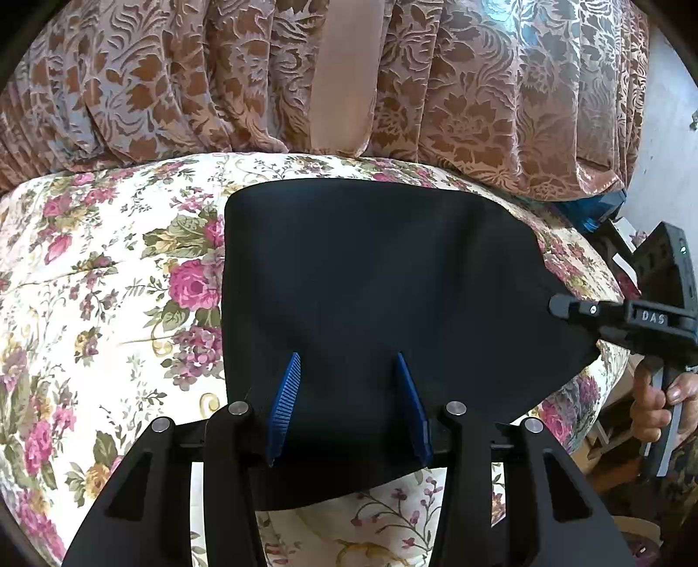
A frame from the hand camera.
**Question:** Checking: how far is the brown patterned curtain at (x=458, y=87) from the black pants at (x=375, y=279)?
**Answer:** 51.5 cm

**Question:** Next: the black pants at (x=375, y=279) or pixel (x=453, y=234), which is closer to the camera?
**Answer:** the black pants at (x=375, y=279)

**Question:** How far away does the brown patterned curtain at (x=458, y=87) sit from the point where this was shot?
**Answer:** 39.7 cm

